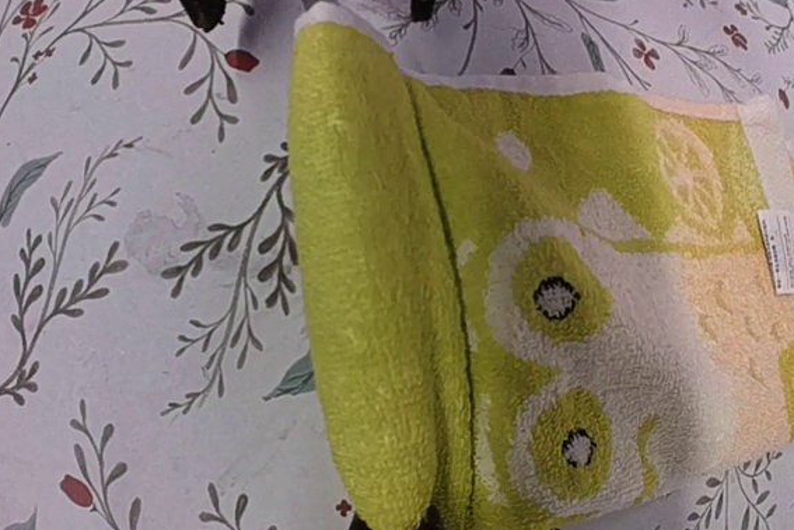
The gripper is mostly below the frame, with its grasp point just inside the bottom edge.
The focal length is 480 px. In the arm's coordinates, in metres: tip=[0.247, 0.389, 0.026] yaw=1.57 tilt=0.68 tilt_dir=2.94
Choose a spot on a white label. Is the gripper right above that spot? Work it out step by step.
White label: pixel (786, 232)
Going straight down, the gripper lands at: (397, 522)
Error right in the picture ~ 0.142 m
Error up in the picture ~ 0.071 m
Picture right, in the arm's axes = (cos(yaw), sin(yaw)) = (cos(1.57), sin(1.57)) = (0.001, 1.000)
Picture up, in the arm's axes = (-sin(yaw), cos(yaw)) = (-1.000, 0.001)
Move = error right * picture right + error up * picture up = 0.142 * (0.001, 1.000) + 0.071 * (-1.000, 0.001) = (-0.071, 0.142) m
Target = tip + move = (0.247, 0.389) + (-0.071, 0.142) = (0.176, 0.531) m
Length of the move = sqrt((-0.071)**2 + 0.142**2) = 0.159 m
Lined up (within 0.02 m)? 0.159 >= 0.02, so no
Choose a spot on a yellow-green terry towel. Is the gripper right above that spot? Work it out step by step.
Yellow-green terry towel: pixel (555, 337)
Going straight down, the gripper lands at: (397, 522)
Error right in the picture ~ 0.040 m
Error up in the picture ~ 0.040 m
Picture right, in the arm's axes = (cos(yaw), sin(yaw)) = (cos(1.57), sin(1.57)) = (0.001, 1.000)
Picture up, in the arm's axes = (-sin(yaw), cos(yaw)) = (-1.000, 0.001)
Move = error right * picture right + error up * picture up = 0.040 * (0.001, 1.000) + 0.040 * (-1.000, 0.001) = (-0.040, 0.040) m
Target = tip + move = (0.247, 0.389) + (-0.040, 0.040) = (0.207, 0.429) m
Length of the move = sqrt((-0.040)**2 + 0.040**2) = 0.057 m
Lined up (within 0.02 m)? 0.057 >= 0.02, so no
